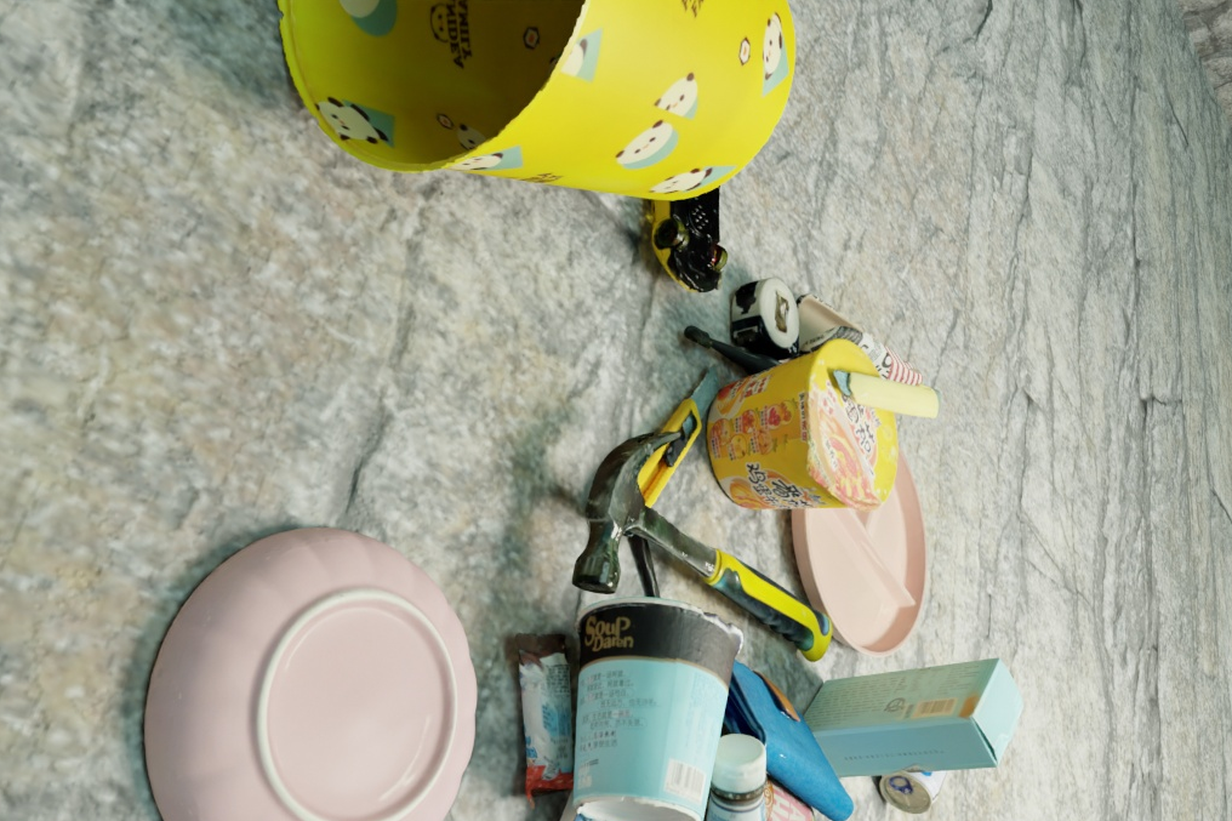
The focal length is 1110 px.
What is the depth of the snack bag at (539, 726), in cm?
69.1
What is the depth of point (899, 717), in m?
0.872
